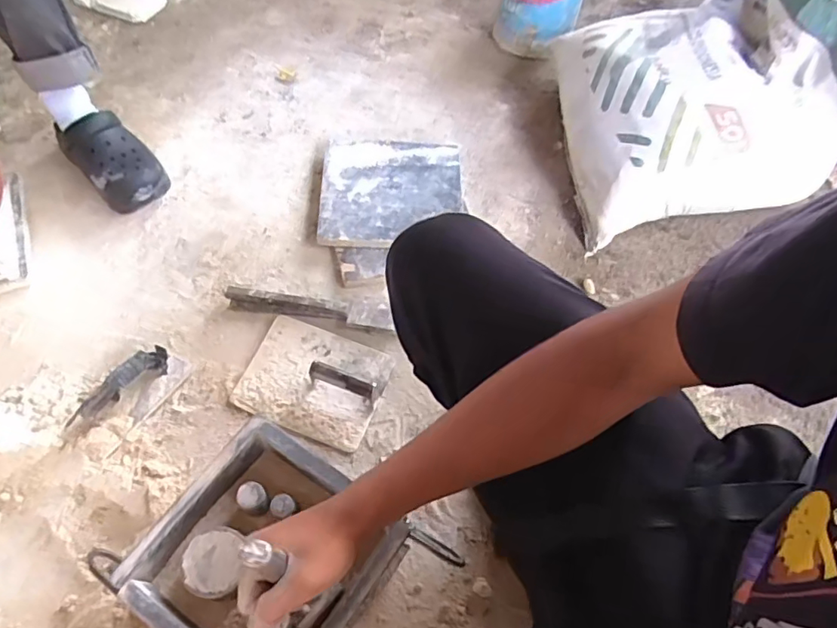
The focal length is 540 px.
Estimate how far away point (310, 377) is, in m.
0.769
